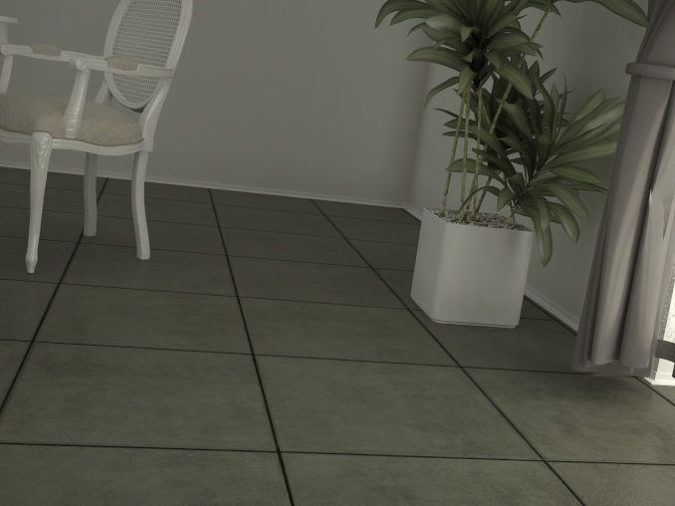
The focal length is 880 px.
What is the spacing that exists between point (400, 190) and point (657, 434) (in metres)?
3.41

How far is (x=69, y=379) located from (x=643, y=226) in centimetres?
155

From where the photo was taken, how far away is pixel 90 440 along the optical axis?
6.05 ft

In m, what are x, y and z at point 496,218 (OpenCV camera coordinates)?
(0.60, -0.13, 3.29)

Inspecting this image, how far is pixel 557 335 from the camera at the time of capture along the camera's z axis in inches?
122

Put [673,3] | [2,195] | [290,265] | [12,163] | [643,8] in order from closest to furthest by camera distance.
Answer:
[673,3], [643,8], [290,265], [2,195], [12,163]

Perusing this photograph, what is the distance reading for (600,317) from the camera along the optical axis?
2.39 m

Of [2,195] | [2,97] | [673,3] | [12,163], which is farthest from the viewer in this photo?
[12,163]

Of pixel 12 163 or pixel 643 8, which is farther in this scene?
pixel 12 163

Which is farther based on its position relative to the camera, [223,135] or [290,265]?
[223,135]

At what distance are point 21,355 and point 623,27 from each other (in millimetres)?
2256

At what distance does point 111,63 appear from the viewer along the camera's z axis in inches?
118

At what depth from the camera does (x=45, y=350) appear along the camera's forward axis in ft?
7.61

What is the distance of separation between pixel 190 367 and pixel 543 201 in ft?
4.31

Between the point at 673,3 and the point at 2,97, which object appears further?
the point at 2,97

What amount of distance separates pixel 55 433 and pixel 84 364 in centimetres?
42

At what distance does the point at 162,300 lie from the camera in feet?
9.49

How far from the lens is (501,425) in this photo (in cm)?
220

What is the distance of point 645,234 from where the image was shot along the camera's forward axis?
7.78 feet

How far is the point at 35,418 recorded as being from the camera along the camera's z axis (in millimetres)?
1914

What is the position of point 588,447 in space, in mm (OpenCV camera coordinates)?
(612, 473, 2137)

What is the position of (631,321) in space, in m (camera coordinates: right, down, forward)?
(0.81, 0.19, 2.41)

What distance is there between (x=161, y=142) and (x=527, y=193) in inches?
112
